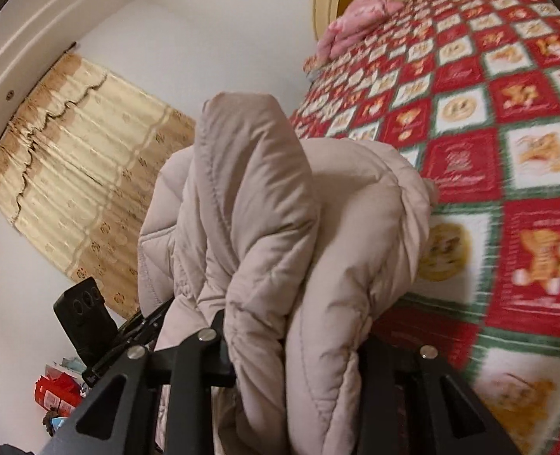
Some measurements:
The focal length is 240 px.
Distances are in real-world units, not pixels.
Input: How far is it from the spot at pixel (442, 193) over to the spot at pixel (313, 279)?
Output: 18.0 centimeters.
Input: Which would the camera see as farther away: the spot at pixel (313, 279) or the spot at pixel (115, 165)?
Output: The spot at pixel (115, 165).
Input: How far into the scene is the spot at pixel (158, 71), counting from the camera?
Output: 146.1 centimeters.
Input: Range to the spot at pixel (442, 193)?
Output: 18.0 centimeters.
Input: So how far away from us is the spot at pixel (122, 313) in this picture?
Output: 132.5 centimeters.
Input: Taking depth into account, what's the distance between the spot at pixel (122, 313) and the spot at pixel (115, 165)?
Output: 103.0 centimeters.
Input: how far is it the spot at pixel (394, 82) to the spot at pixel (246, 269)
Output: 47.7 centimeters.
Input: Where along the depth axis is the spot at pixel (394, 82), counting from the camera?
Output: 36.5 centimeters.
